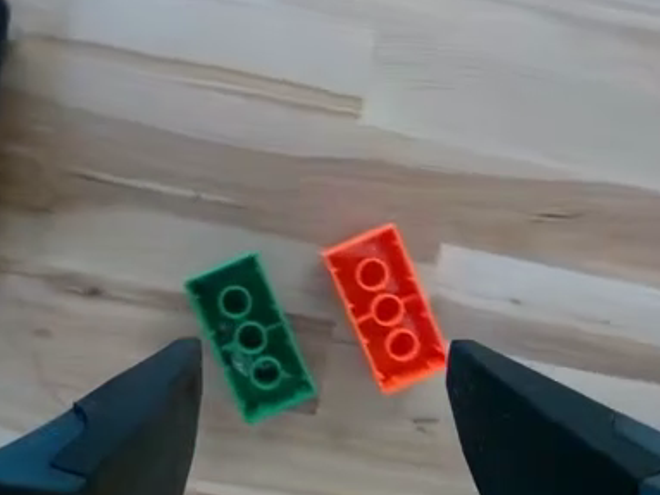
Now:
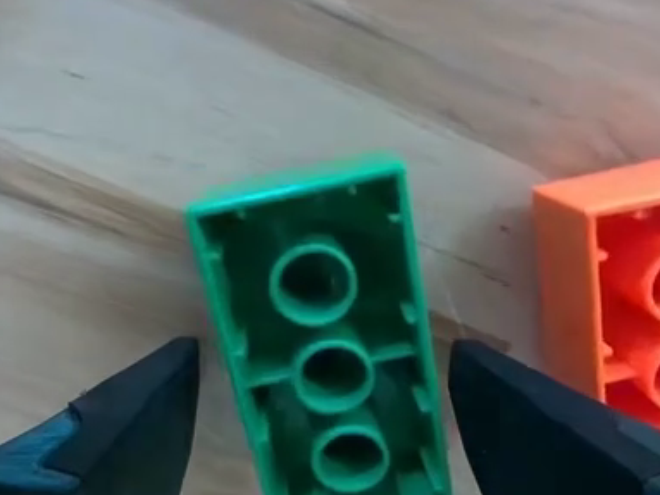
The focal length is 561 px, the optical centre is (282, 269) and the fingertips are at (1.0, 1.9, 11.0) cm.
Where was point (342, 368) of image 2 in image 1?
[253, 334]
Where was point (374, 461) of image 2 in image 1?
[276, 376]
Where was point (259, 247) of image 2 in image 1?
[212, 292]
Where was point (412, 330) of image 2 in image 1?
[274, 313]
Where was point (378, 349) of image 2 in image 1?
[267, 325]
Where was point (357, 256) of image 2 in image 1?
[249, 290]
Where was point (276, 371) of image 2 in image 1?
[229, 343]
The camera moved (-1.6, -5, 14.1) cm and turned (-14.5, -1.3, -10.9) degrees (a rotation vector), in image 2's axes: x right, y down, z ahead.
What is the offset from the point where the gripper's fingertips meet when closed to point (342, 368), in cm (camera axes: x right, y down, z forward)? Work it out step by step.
In image 1: (253, 334)
Lens distortion: small
With the camera's turn undone = (253, 334) rotated by (14.5, 1.3, 10.9) degrees = (267, 187)
Parallax in y = 187 - 368 = -181 px
Pixels from centre = 187 - 269 = -82 px
Depth = (focal length * move down - pixels from centre * move ahead) / parallax = (561 * (-5) - (-82) * 14.1) / (-181) = (-2805 - (-1156.2)) / (-181) = -1648.8 / (-181) = 9.1 cm
Right of the camera = (x - centre x) * depth / focal length = (342 - 282) * 9.1 / 561 = 1.0 cm
Down from the camera = (y - centre y) * depth / focal length = (368 - 269) * 9.1 / 561 = 1.6 cm
From the fingertips = (right, down, depth) - fingertips = (1.0, 1.6, 9.1) - (1.0, 1.9, 11.0) = (0.0, -0.3, -1.9) cm
Between the fingers? yes
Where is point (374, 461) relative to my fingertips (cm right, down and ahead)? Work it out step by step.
In image 1: (276, 376)
Lens distortion: small
With the camera's turn undone = (276, 376) rotated by (14.5, 1.3, 10.9) degrees = (282, 232)
Parallax in y = 232 - 461 = -229 px
Pixels from centre = 232 - 269 = -37 px
Depth = (focal length * move down - pixels from centre * move ahead) / parallax = (561 * (-5) - (-37) * 14.1) / (-229) = (-2805 - (-521.7)) / (-229) = -2283.3 / (-229) = 10.0 cm
Right of the camera = (x - centre x) * depth / focal length = (374 - 282) * 10.0 / 561 = 1.6 cm
Down from the camera = (y - centre y) * depth / focal length = (461 - 269) * 10.0 / 561 = 3.4 cm
From the fingertips = (right, down, depth) - fingertips = (1.6, 3.4, 10.0) - (1.0, 1.9, 11.0) = (0.6, 1.5, -1.0) cm
Between the fingers? maybe
